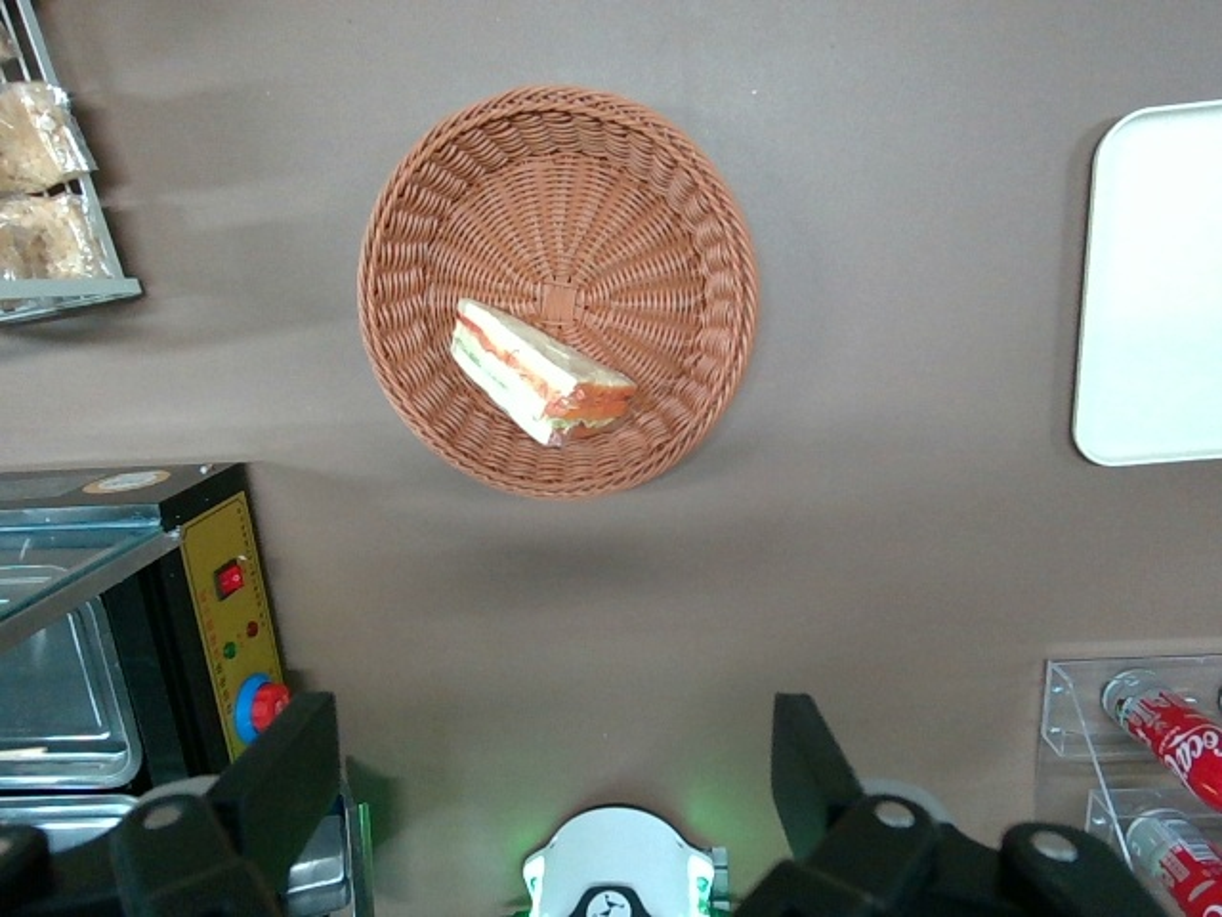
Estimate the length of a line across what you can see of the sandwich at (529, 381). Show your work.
Actual size ≈ 14.1 cm
Opposite edges: (452, 340), (612, 425)
Apparent size = √((612 − 452)² + (425 − 340)²) = 181 px
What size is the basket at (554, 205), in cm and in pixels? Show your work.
Actual size ≈ 29.2 cm
Opposite edges: (558, 86), (558, 497)
Apparent size = 497 − 86 = 411 px
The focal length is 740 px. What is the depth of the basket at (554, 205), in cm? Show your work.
Distance = focal length × actual size / apparent size = 740 × 29.2 / 411 = 52.6 cm
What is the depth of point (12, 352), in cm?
62.4
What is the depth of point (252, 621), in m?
0.637
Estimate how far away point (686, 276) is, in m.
0.569
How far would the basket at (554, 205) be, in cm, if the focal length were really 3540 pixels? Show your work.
Distance = focal length × actual size / apparent size = 3540 × 29.2 / 411 = 251.5 cm
